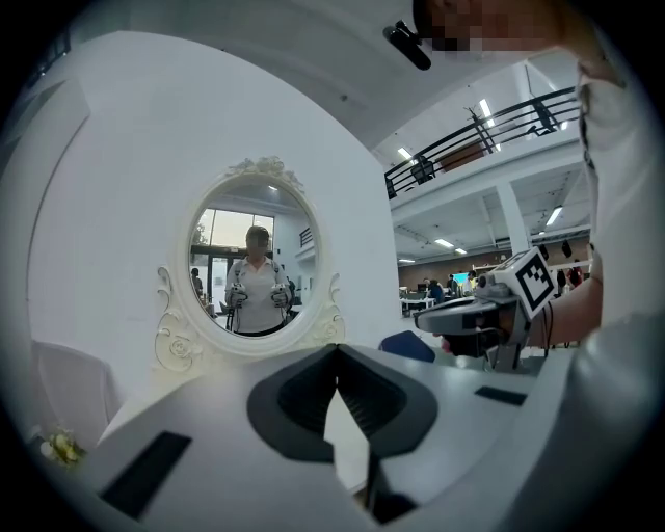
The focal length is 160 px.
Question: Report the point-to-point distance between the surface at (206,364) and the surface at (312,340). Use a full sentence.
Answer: As the crow flies, the surface at (206,364) to the surface at (312,340) is 35 cm.

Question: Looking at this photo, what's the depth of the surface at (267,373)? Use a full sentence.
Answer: Relative to the camera, the surface at (267,373) sits at a depth of 6 cm.

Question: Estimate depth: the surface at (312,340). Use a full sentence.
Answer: Seen from the camera, the surface at (312,340) lies at a depth of 53 cm.

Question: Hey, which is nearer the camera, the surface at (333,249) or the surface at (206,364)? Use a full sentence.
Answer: Of the two, the surface at (333,249) and the surface at (206,364), the one nearest the camera is the surface at (206,364).

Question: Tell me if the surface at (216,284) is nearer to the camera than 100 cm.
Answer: Yes.

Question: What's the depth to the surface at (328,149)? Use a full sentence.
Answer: The camera is separated from the surface at (328,149) by 72 cm.

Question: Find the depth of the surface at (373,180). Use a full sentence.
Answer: The range from the camera to the surface at (373,180) is 93 cm.

